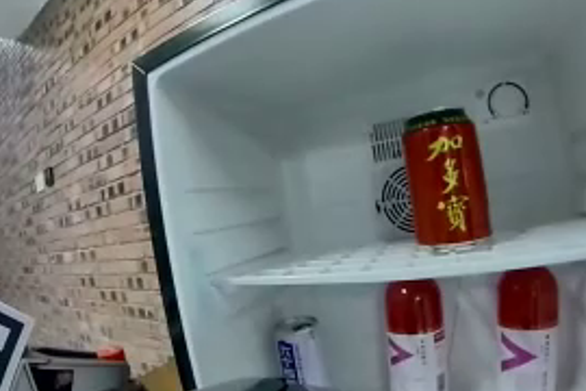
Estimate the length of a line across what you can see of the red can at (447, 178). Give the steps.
True size: about 6.0 cm
Opposite edges: (409, 183), (483, 174)
Apparent size = sqrt((483 - 409)^2 + (183 - 174)^2) = 75 px
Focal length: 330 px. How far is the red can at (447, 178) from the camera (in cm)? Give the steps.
Distance = focal length * true size / apparent size = 330 * 6.0 / 75 = 26.4 cm
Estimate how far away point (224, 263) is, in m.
0.329
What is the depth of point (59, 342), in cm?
166.2
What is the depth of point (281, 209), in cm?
43.5
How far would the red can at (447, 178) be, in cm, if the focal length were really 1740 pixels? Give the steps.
Distance = focal length * true size / apparent size = 1740 * 6.0 / 75 = 139.2 cm
